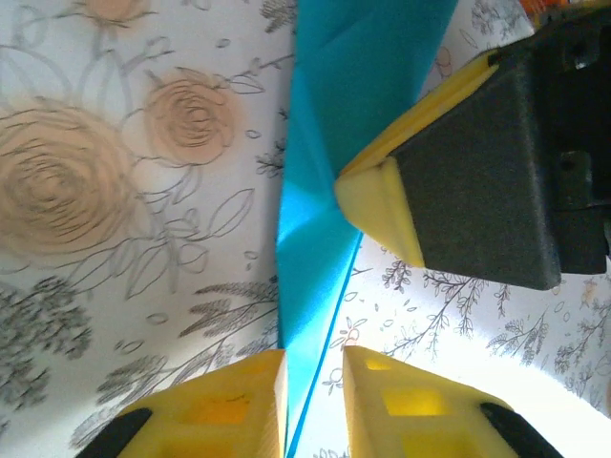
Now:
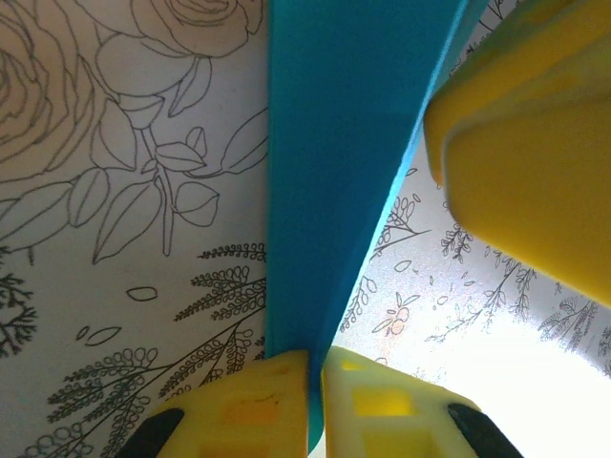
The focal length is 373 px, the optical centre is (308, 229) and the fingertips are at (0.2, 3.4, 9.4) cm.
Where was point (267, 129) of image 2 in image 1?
[240, 205]
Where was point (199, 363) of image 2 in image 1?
[196, 367]
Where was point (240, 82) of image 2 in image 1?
[219, 177]
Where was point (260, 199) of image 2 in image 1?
[236, 253]
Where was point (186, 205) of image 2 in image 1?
[185, 259]
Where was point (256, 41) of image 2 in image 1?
[229, 151]
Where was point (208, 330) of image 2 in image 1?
[202, 344]
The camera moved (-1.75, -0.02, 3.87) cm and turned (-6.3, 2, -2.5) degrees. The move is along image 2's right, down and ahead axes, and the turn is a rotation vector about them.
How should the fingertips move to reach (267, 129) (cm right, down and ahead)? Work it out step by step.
In image 1: (240, 205)
Lens distortion: small
Without the rotation = (240, 205) rotated by (6.3, -2, 2.5) degrees = (227, 160)
Parallax in x = 227 - 267 = -40 px
Pixels from centre = 227 - 308 = -81 px
Depth = (focal length × move right - pixels from centre × move ahead) / parallax = (373 × (-1.75) - (-81) × 3.87) / (-40) = (-652.75 - (-313.47)) / (-40) = -339.28 / (-40) = 8.5 cm
Right of the camera = (x - centre x) × depth / focal length = (267 - 308) × 8.5 / 373 = -0.9 cm
Down from the camera = (y - centre y) × depth / focal length = (129 - 229) × 8.5 / 373 = -2.3 cm
From the fingertips = (right, down, depth) - fingertips = (-0.9, -2.3, 8.5) - (0.2, 3.4, 9.4) = (-1.1, -5.7, -0.9) cm
Is that point where the fingertips would close? no
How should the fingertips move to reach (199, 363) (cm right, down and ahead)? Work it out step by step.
In image 1: (196, 367)
Lens distortion: small
Without the rotation = (196, 367) rotated by (6.3, -2, 2.5) degrees = (181, 318)
Parallax in y = 318 - 363 = -45 px
Pixels from centre = 318 - 229 = 89 px
Depth = (focal length × move down - pixels from centre × move ahead) / parallax = (373 × (-0.02) - 89 × 3.87) / (-45) = (-7.46 - 344.43) / (-45) = -351.89 / (-45) = 7.8 cm
Right of the camera = (x - centre x) × depth / focal length = (199 - 308) × 7.8 / 373 = -2.3 cm
Down from the camera = (y - centre y) × depth / focal length = (363 - 229) × 7.8 / 373 = 2.8 cm
From the fingertips = (right, down, depth) - fingertips = (-2.3, 2.8, 7.8) - (0.2, 3.4, 9.4) = (-2.5, -0.6, -1.6) cm
Is that point where the fingertips would close? maybe
